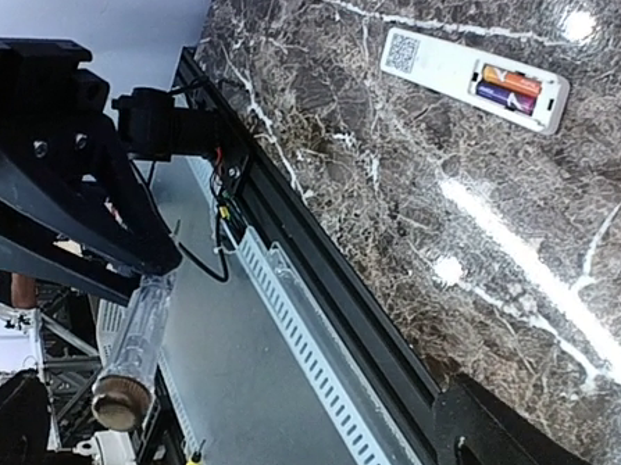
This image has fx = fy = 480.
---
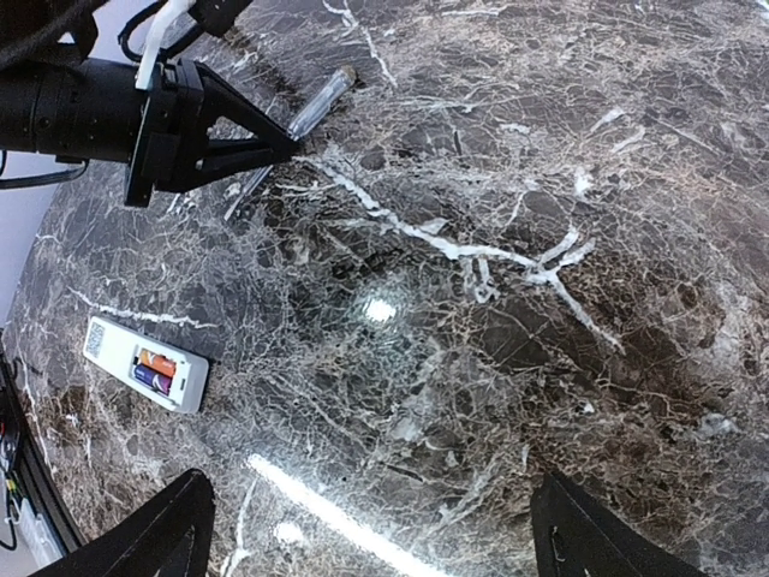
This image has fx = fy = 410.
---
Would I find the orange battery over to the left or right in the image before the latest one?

right

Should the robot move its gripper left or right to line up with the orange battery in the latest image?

left

